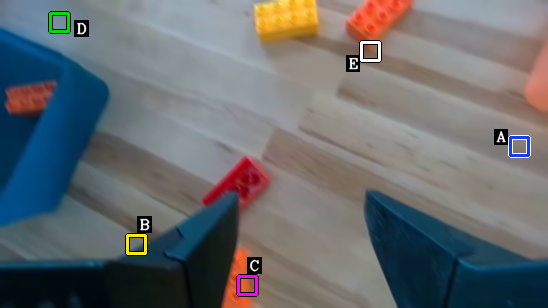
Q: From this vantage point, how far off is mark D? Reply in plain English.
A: Mark D has a depth from the camera of 14.0 inches.
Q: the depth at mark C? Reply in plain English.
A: The estimated depth of mark C from the camera is 10.7 inches.
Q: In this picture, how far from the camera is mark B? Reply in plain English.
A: The depth of mark B is 12.0 inches.
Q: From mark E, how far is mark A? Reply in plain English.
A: A string stretched from mark E to mark A would measure 6.6 inches.
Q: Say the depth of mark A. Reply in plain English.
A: The camera is separated from mark A by 10.1 inches.
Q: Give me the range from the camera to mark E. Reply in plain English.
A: Looking through the camera, mark E is about 11.4 inches away.
